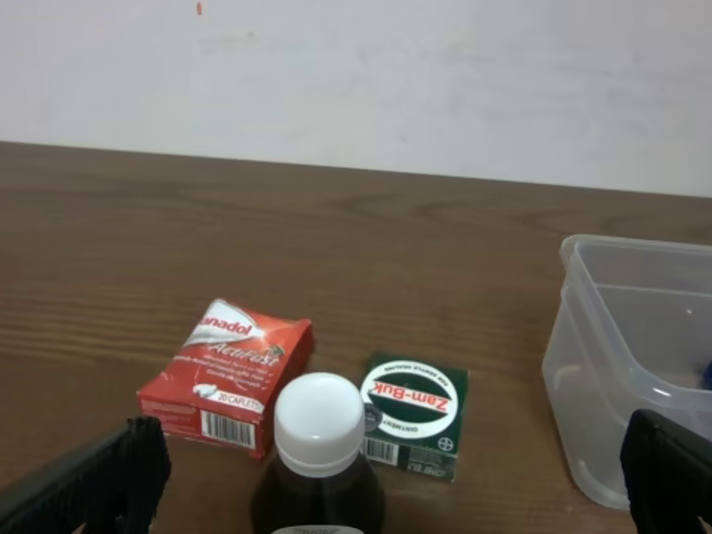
### Need depth of the green Zam-Buk box near (x=414, y=390) from the camera. (in metres) Answer in JSON.
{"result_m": 0.279}

### How far forward is the white cap near (x=318, y=410), measured from the fingertips along where the gripper points? (in metres) Answer in JSON.
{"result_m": 0.051}

### How far must you still advance to be level with the red box near (x=209, y=398)? (in metres) Answer in JSON.
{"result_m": 0.126}

